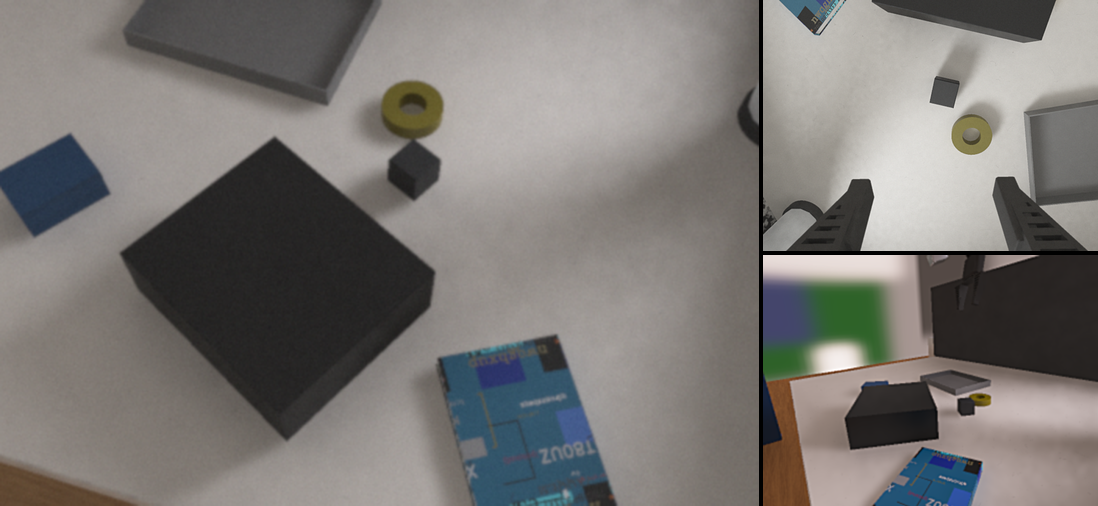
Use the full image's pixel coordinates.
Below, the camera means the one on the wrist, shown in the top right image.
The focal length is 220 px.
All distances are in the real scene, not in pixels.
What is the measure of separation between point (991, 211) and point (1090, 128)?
0.779ft

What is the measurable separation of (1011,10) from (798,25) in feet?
1.11

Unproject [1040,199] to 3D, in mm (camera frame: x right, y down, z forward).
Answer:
(208, 140, 418)

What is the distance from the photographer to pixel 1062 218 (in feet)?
1.43

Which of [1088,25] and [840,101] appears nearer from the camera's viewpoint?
[1088,25]

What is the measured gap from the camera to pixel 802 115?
1.380 feet

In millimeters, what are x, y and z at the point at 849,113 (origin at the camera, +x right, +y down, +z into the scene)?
(-152, -22, 410)

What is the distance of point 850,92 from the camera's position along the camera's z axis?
39.7 cm

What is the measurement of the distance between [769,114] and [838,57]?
7.36 inches

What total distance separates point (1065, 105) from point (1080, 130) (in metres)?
0.05

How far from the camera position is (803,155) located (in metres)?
0.45

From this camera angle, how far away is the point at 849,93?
39.7 centimetres

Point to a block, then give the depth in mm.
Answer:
[944,91], 340 mm

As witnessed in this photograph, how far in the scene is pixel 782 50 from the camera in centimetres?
38.5

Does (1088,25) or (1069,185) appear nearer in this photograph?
(1088,25)

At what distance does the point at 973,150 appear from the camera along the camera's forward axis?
388mm

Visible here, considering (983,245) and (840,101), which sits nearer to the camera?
(840,101)

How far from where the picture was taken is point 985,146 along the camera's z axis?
1.260 feet
